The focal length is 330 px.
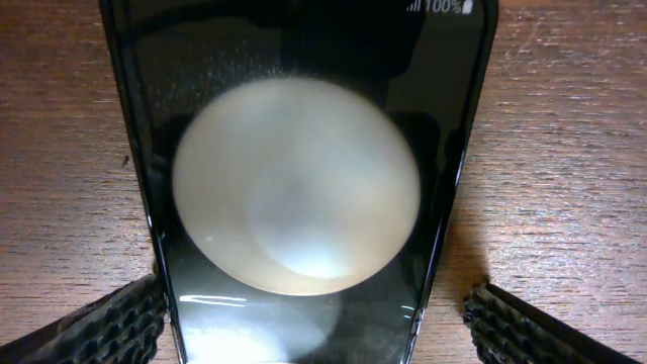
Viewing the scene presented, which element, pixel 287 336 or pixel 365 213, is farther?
pixel 287 336

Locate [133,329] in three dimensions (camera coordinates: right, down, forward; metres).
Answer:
(-0.047, 0.036, 0.080)

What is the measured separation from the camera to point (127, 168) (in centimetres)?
8.1

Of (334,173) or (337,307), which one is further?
(337,307)

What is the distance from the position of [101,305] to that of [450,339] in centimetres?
9.8

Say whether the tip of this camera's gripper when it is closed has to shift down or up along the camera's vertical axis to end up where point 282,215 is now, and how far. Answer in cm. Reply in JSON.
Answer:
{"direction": "up", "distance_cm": 2.6}

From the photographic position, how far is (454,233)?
87mm

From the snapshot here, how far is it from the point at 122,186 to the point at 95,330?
3.4 cm

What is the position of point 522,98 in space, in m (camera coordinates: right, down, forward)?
(0.043, -0.018, 0.071)

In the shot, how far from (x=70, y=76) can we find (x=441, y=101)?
0.082 m

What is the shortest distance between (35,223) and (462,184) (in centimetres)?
11.4

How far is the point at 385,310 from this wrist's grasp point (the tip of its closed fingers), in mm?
19

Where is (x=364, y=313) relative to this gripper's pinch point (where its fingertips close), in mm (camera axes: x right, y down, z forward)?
(13, 5, 1)

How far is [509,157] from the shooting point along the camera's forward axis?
0.077 meters

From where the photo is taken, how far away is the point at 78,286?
9.9cm

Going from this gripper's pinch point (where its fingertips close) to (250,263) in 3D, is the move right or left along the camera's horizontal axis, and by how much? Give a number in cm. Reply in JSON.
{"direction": "left", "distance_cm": 1.8}

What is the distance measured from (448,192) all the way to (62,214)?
0.102m

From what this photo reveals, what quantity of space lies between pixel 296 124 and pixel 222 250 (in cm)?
3.8

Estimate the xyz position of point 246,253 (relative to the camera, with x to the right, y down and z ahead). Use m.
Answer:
(-0.020, 0.018, 0.082)

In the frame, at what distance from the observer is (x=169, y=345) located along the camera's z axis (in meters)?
0.108

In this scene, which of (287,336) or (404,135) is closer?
(404,135)

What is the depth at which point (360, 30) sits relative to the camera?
6.3cm

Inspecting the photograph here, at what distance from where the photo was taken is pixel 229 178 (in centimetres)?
7.4

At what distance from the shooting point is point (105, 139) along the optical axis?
7.8 cm

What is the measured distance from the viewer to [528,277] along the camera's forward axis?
93mm
